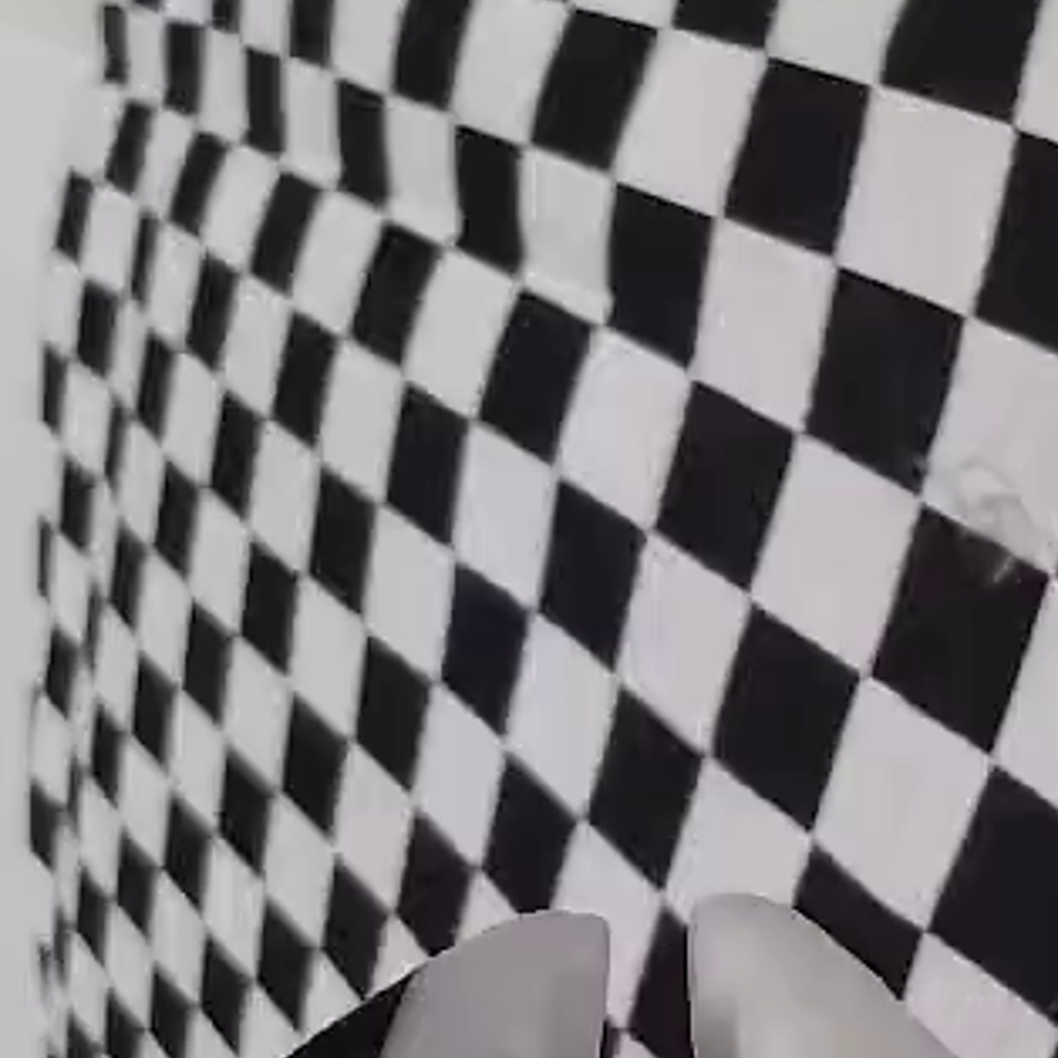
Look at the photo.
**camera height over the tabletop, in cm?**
14.1 centimetres

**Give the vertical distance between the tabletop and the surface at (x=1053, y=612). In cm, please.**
0.0 centimetres

